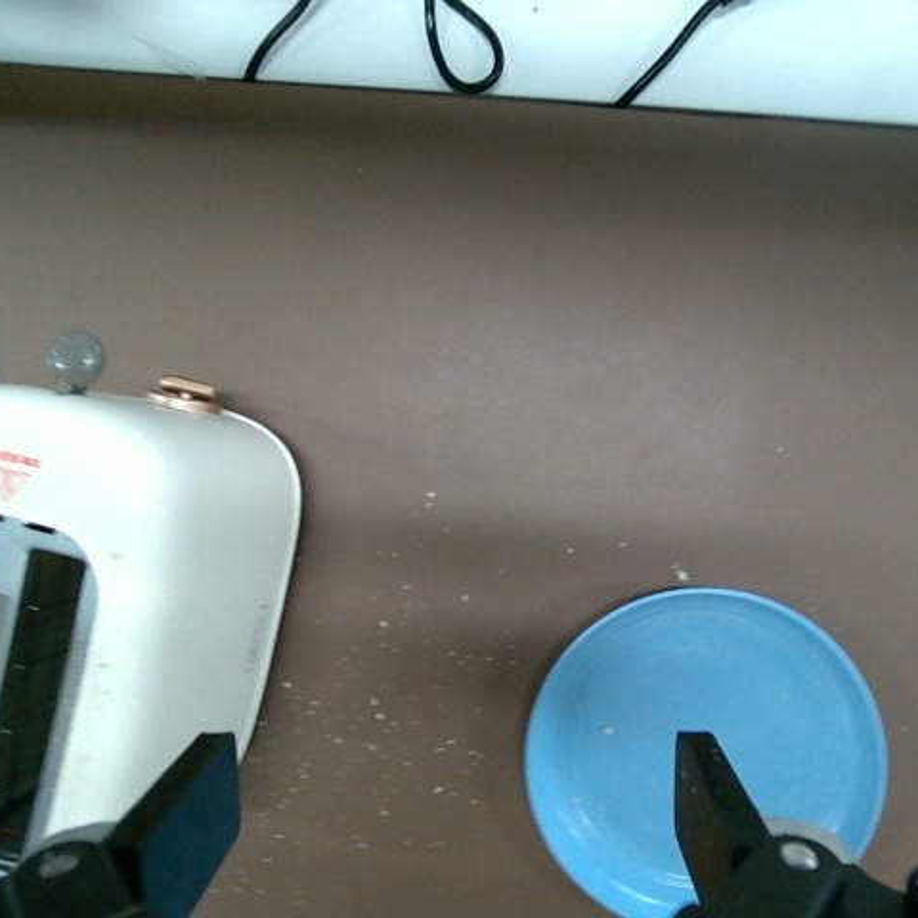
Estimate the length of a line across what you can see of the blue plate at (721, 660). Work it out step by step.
Actual size ≈ 19.8 cm
Edges: (530, 797), (869, 689)
Apparent size = √((869 − 530)² + (797 − 689)²) = 356 px
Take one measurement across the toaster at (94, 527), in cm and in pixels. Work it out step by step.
Actual size ≈ 19.7 cm
Edges: (94, 339), (94, 823)
Apparent size = 823 − 339 = 484 px
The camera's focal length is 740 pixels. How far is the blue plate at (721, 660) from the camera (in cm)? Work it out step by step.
Distance = focal length × actual size / apparent size = 740 × 19.8 / 356 = 41.2 cm
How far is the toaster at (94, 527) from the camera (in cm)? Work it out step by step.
Distance = focal length × actual size / apparent size = 740 × 19.7 / 484 = 30.1 cm
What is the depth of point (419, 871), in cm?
44.8
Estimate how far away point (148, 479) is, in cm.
29.2
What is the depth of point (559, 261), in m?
0.439
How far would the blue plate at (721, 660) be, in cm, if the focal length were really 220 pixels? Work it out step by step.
Distance = focal length × actual size / apparent size = 220 × 19.8 / 356 = 12.2 cm
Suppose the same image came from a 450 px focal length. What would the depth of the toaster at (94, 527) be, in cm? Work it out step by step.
Distance = focal length × actual size / apparent size = 450 × 19.7 / 484 = 18.3 cm
